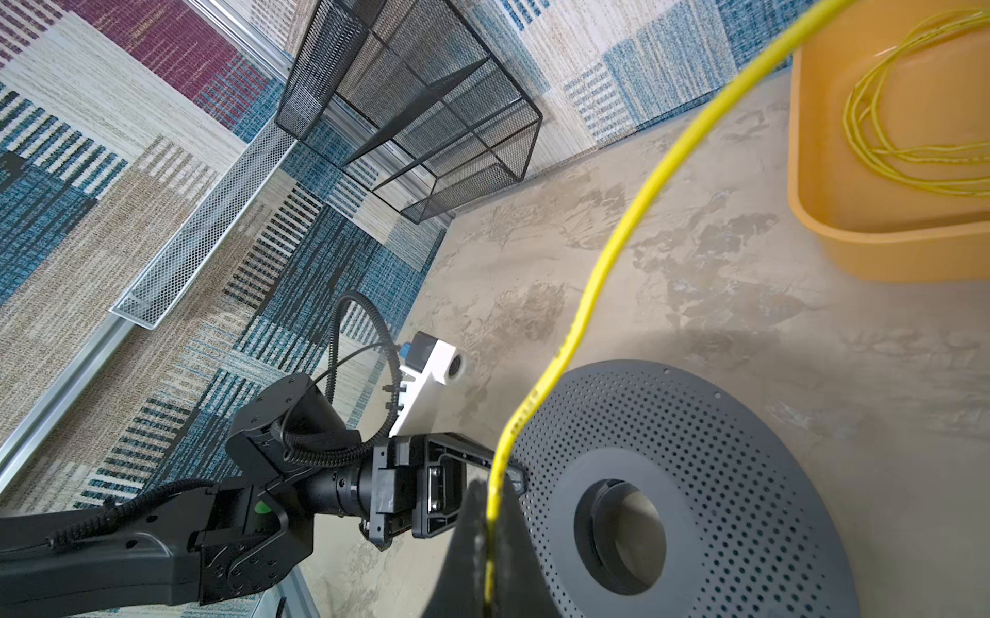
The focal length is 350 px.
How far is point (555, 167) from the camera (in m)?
0.622
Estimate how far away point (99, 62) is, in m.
0.535
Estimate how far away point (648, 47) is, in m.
0.437
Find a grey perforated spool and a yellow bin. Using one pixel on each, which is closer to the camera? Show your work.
Grey perforated spool: at (754, 548), depth: about 16.7 cm
Yellow bin: at (898, 217), depth: about 24.2 cm
Depths: 16.7 < 24.2
Closer: grey perforated spool
